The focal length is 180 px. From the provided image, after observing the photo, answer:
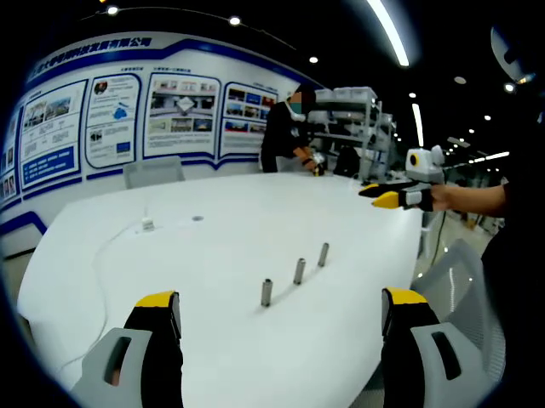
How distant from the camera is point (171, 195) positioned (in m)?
0.752

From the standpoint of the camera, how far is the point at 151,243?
0.380 metres

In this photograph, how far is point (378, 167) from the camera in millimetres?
2597

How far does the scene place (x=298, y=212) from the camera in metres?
0.698

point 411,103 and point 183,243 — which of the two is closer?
point 183,243

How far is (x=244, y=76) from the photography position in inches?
80.72

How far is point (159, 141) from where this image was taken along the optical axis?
5.435 ft

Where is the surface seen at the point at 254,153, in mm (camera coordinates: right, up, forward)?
(-368, 851, 2677)

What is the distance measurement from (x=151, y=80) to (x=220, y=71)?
0.922 metres

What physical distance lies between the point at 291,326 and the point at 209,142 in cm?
234.0

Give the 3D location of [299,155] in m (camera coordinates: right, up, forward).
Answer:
(0.186, 0.464, 1.540)

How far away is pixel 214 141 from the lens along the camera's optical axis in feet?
7.089

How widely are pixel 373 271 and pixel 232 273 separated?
1.065ft

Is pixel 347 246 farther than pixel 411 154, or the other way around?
pixel 347 246

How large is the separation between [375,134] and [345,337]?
2967 millimetres

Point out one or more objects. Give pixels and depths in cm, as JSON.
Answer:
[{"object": "pins", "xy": [299, 272], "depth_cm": 32.1}]

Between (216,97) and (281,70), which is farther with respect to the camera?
(281,70)

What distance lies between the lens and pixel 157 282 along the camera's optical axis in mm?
270
